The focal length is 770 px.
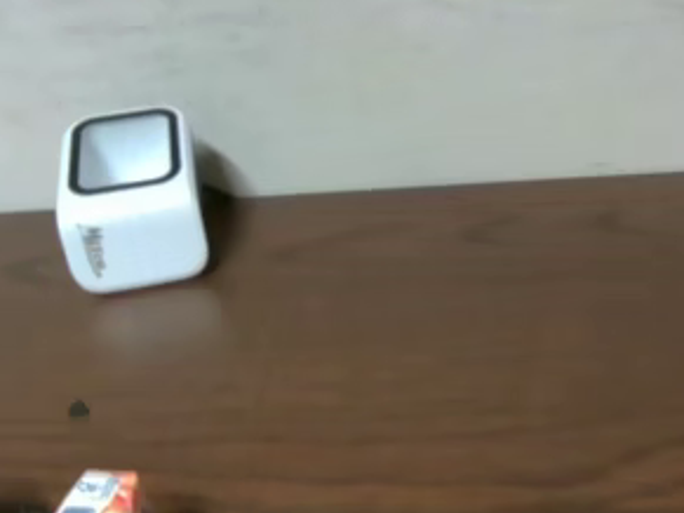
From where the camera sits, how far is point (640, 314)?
0.406 meters

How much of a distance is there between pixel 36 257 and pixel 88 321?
0.116 meters

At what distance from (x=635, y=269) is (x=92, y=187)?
0.343 m

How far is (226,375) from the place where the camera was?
0.416 m

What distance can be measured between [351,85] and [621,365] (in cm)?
29.9

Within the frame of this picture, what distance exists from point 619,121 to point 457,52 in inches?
5.14

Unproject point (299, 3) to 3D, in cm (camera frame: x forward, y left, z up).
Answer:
(54.5, 2.7, 17.5)

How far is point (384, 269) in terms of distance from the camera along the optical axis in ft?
1.615

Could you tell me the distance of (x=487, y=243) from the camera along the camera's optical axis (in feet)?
1.655

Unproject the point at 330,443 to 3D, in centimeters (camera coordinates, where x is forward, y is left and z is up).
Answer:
(35.4, 0.5, -8.7)

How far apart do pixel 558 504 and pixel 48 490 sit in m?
0.228

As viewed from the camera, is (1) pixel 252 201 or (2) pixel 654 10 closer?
(2) pixel 654 10

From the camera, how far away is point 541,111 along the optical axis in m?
0.555

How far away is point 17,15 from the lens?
581mm

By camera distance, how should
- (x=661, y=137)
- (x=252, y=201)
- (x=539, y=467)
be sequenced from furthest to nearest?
(x=252, y=201) > (x=661, y=137) > (x=539, y=467)

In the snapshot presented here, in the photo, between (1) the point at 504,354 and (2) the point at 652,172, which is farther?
(2) the point at 652,172

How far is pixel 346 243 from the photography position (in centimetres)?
53.4

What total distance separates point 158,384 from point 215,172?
0.795 ft

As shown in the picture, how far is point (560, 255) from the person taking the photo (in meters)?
0.474

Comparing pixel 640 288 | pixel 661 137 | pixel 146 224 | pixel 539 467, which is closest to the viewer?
pixel 539 467

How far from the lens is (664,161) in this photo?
0.559 meters

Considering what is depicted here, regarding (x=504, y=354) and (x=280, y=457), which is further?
(x=504, y=354)

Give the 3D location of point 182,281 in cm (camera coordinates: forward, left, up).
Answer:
(51.8, 10.3, -1.7)
